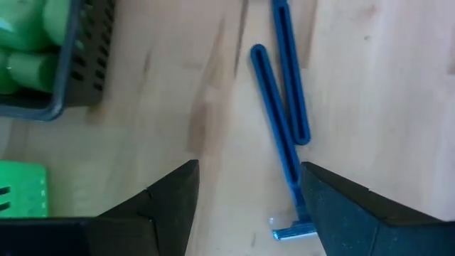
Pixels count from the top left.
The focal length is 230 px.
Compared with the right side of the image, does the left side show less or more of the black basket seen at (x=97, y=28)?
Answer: more
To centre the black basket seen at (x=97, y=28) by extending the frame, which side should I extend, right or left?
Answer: left
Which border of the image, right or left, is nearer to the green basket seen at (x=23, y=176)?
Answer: left
